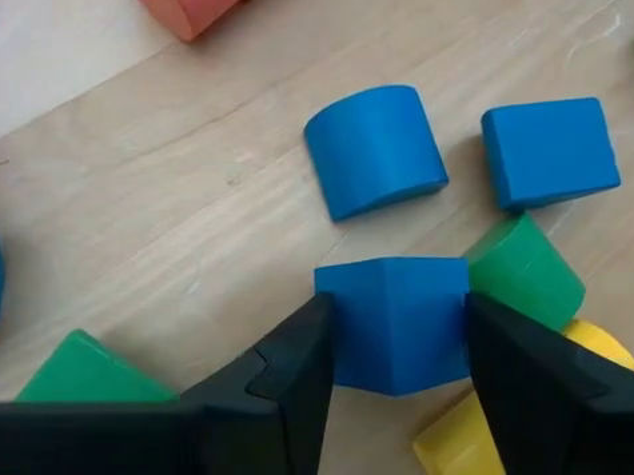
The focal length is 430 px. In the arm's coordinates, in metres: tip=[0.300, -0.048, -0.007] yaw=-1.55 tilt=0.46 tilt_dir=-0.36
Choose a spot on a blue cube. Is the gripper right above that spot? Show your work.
Blue cube: at (390, 322)
Where the gripper would land: (394, 314)
Error right in the picture ~ -0.006 m
Error up in the picture ~ 0.000 m
Picture right, in the arm's axes = (cos(yaw), sin(yaw)) = (cos(-1.55), sin(-1.55)) = (0.021, -1.000)
Picture up, in the arm's axes = (-sin(yaw), cos(yaw)) = (1.000, 0.021)
Move = error right * picture right + error up * picture up = -0.006 * (0.021, -1.000) + 0.000 * (1.000, 0.021) = (0.000, 0.006) m
Target = tip + move = (0.300, -0.048) + (0.000, 0.006) = (0.300, -0.042) m
Distance to move = sqrt(0.000**2 + 0.006**2) = 0.006 m
Lined up (within 0.02 m)? 0.006 < 0.02, so yes
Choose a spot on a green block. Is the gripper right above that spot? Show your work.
Green block: at (527, 272)
Where the gripper would land: (394, 314)
Error right in the picture ~ 0.037 m
Error up in the picture ~ 0.010 m
Picture right, in the arm's axes = (cos(yaw), sin(yaw)) = (cos(-1.55), sin(-1.55)) = (0.021, -1.000)
Picture up, in the arm's axes = (-sin(yaw), cos(yaw)) = (1.000, 0.021)
Move = error right * picture right + error up * picture up = 0.037 * (0.021, -1.000) + 0.010 * (1.000, 0.021) = (0.011, -0.037) m
Target = tip + move = (0.300, -0.048) + (0.011, -0.037) = (0.311, -0.085) m
Distance to move = sqrt(0.011**2 + (-0.037)**2) = 0.039 m
Lined up (within 0.02 m)? 0.039 >= 0.02, so no
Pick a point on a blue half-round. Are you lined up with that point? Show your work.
Blue half-round: at (375, 147)
Where the gripper would land: (394, 314)
Error right in the picture ~ -0.005 m
Error up in the picture ~ 0.042 m
Picture right, in the arm's axes = (cos(yaw), sin(yaw)) = (cos(-1.55), sin(-1.55)) = (0.021, -1.000)
Picture up, in the arm's axes = (-sin(yaw), cos(yaw)) = (1.000, 0.021)
Move = error right * picture right + error up * picture up = -0.005 * (0.021, -1.000) + 0.042 * (1.000, 0.021) = (0.042, 0.006) m
Target = tip + move = (0.300, -0.048) + (0.042, 0.006) = (0.342, -0.042) m
Distance to move = sqrt(0.042**2 + 0.006**2) = 0.042 m
Lined up (within 0.02 m)? 0.042 >= 0.02, so no
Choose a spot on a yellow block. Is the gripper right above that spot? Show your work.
Yellow block: at (459, 442)
Where the gripper would land: (394, 314)
Error right in the picture ~ 0.017 m
Error up in the picture ~ -0.032 m
Picture right, in the arm's axes = (cos(yaw), sin(yaw)) = (cos(-1.55), sin(-1.55)) = (0.021, -1.000)
Picture up, in the arm's axes = (-sin(yaw), cos(yaw)) = (1.000, 0.021)
Move = error right * picture right + error up * picture up = 0.017 * (0.021, -1.000) + (-0.032) * (1.000, 0.021) = (-0.032, -0.018) m
Target = tip + move = (0.300, -0.048) + (-0.032, -0.018) = (0.268, -0.066) m
Distance to move = sqrt((-0.032)**2 + (-0.018)**2) = 0.037 m
Lined up (within 0.02 m)? 0.037 >= 0.02, so no
